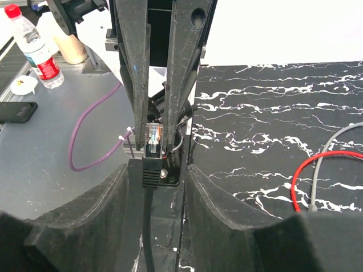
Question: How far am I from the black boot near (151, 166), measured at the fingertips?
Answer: 0.8cm

